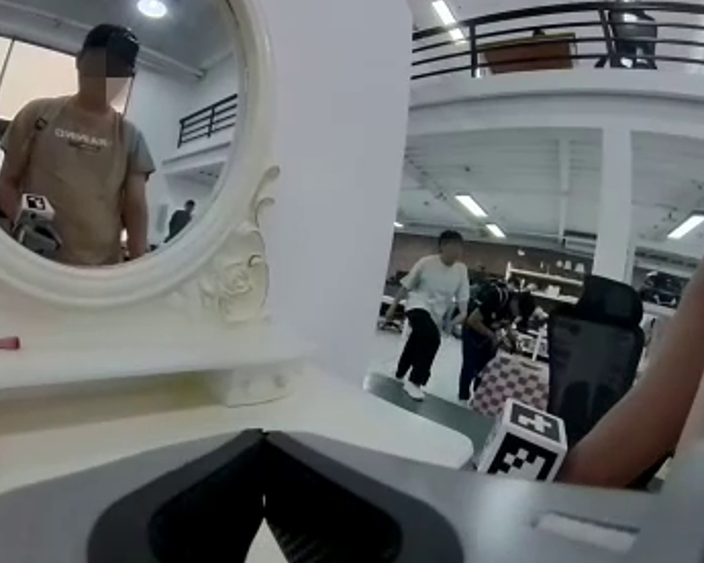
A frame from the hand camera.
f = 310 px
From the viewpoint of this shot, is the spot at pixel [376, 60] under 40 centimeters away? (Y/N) N
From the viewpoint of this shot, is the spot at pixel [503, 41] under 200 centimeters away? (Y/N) N
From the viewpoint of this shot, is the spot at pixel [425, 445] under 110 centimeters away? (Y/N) Y
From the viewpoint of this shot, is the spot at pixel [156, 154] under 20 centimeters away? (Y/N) N
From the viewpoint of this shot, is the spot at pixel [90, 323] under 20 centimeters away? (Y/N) N
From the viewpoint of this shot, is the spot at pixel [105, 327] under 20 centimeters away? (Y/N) N
